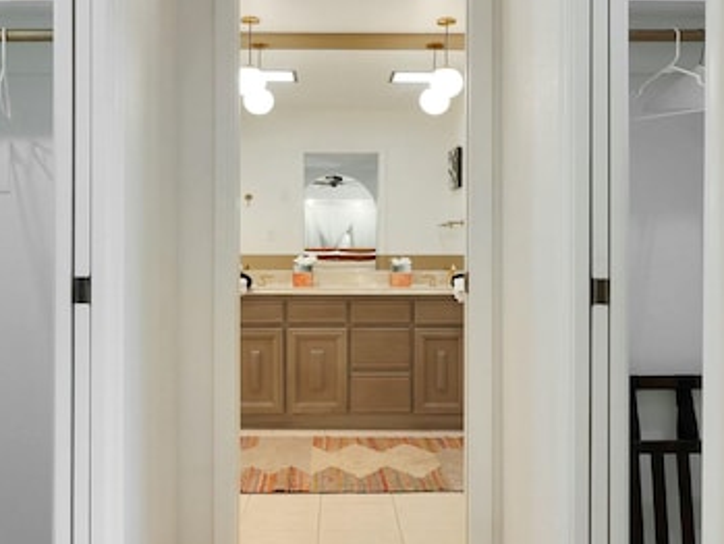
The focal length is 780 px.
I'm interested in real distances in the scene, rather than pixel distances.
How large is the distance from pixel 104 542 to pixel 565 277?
1268 millimetres

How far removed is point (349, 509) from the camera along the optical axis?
11.7 feet

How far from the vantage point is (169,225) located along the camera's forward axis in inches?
99.4

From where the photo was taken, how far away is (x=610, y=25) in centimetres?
184

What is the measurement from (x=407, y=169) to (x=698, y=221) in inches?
141

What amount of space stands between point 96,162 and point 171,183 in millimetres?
743

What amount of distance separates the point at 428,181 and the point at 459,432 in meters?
2.05

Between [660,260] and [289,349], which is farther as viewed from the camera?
[289,349]

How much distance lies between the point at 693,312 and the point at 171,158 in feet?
6.04

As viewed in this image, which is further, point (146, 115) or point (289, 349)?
point (289, 349)

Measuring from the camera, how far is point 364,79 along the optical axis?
17.7 ft

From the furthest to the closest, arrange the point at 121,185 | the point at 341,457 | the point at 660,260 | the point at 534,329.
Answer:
the point at 341,457
the point at 660,260
the point at 534,329
the point at 121,185

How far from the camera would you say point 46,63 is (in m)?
2.74

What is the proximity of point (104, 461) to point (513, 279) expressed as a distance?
138 centimetres

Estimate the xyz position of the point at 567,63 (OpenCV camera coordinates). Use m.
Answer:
(0.48, -0.49, 1.85)

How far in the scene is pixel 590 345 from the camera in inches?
72.6

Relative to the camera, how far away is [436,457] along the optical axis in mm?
4508

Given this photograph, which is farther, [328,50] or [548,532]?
[328,50]

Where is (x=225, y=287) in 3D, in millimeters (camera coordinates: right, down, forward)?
(-488, 56, 2754)

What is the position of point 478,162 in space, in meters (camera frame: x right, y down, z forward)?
(0.41, -0.39, 2.77)

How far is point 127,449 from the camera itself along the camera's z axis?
6.41 ft

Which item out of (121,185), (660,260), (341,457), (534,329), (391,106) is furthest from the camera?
(391,106)

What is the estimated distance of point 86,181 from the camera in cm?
181
